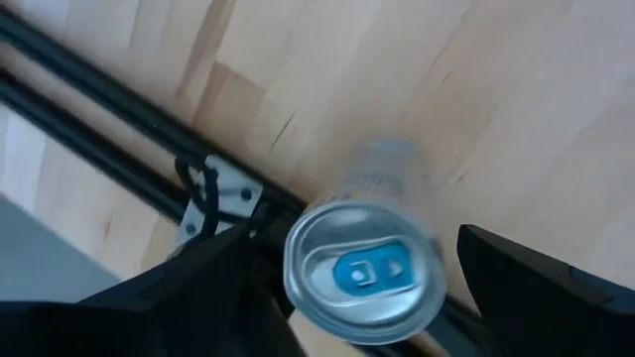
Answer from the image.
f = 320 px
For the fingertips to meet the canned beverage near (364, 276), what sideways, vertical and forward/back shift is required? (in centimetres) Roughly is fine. right 0 cm, down 1 cm, back 1 cm
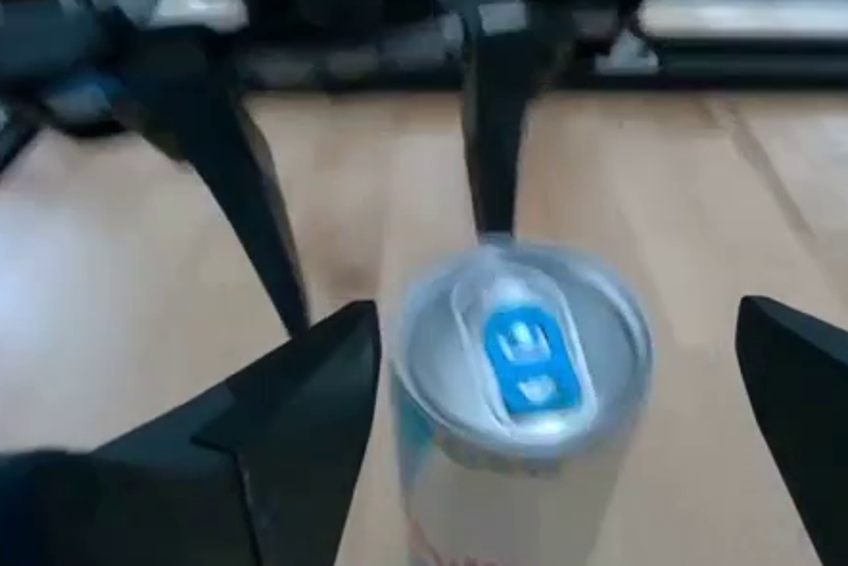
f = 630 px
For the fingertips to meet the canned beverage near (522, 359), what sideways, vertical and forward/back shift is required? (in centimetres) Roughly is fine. left 0 cm, down 1 cm, forward 1 cm
